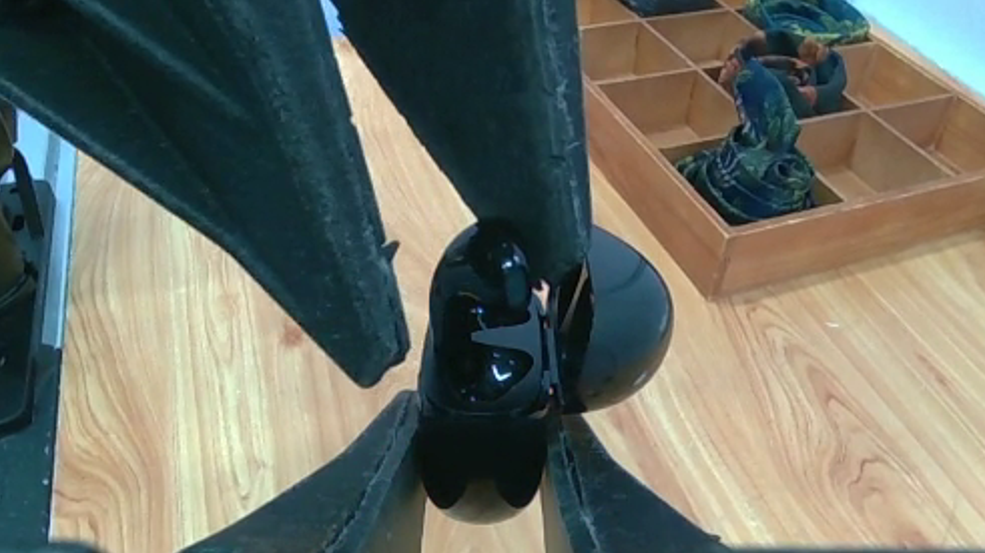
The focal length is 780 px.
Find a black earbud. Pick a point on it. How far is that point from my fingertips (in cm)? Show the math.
Where the fingertips would meet: at (485, 414), depth ≈ 14.9 cm
Black earbud: at (514, 361), depth ≈ 11.8 cm
Ahead = object depth - fingertip depth = 11.8 - 14.9 = -3.1 cm
Right of the fingertips ≈ 0.6 cm
Down from the fingertips ≈ -1.2 cm
Distance = √(ahead² + right² + down²) = √((-3.1)² + 0.6² + (-1.2)²) = 3.4 cm
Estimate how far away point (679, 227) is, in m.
0.47
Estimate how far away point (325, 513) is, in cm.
8.8
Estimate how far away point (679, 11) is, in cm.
62.6
